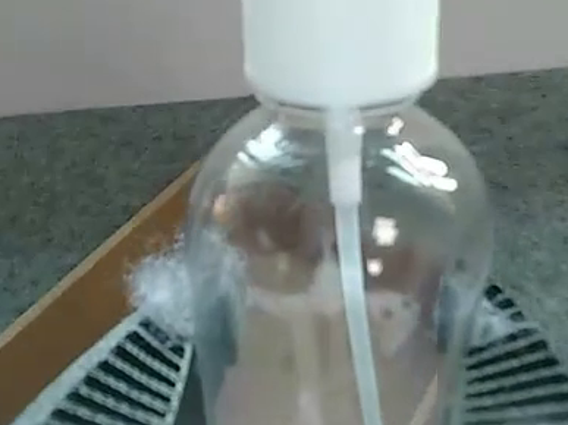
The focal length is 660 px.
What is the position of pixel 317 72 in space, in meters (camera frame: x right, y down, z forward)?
(0.004, -0.018, 0.084)

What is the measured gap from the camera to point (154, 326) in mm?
108

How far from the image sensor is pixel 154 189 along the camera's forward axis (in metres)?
0.376

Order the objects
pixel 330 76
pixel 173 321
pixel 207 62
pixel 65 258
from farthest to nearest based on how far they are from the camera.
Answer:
pixel 207 62 → pixel 65 258 → pixel 173 321 → pixel 330 76

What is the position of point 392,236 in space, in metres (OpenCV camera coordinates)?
(0.015, 0.003, 0.089)

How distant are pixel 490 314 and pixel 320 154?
0.038 m

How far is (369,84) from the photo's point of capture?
0.084 meters

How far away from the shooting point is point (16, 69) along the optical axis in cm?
41.7

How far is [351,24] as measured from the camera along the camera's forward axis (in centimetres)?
8.1

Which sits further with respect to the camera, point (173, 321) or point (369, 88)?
point (173, 321)

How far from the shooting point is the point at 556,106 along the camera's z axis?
380mm

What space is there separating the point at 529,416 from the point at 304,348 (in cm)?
3.1

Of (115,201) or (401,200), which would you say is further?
(115,201)

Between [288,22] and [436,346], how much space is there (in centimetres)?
5.1

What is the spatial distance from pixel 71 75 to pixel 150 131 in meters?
0.064

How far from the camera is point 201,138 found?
403mm

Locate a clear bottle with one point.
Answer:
(339, 270)

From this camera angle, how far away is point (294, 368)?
99mm
